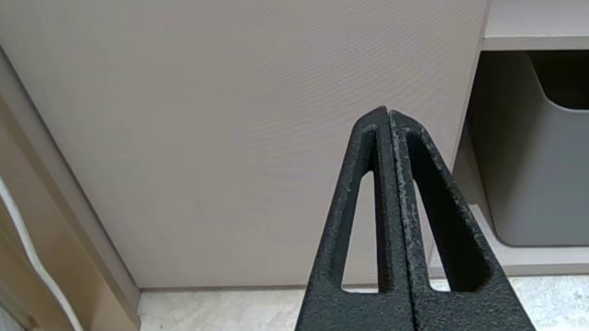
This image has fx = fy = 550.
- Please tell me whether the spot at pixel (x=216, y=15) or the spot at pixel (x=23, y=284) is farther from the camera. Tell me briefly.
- Probably the spot at pixel (x=23, y=284).
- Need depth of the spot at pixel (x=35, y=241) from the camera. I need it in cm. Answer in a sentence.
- It's 63 cm away.
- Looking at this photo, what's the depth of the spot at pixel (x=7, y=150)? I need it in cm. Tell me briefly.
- Estimated at 52 cm.
